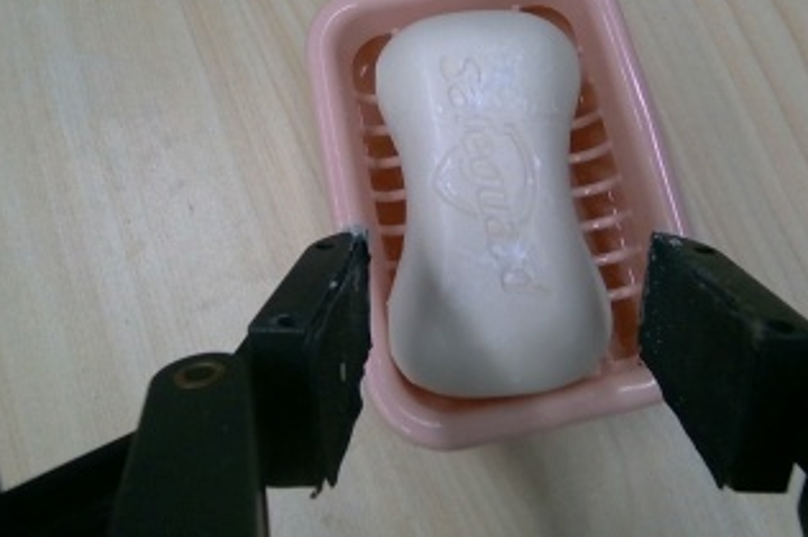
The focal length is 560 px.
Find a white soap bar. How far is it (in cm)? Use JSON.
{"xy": [499, 310], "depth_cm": 11.8}
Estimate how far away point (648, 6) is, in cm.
18.3
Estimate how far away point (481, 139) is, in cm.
12.5
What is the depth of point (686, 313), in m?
0.085
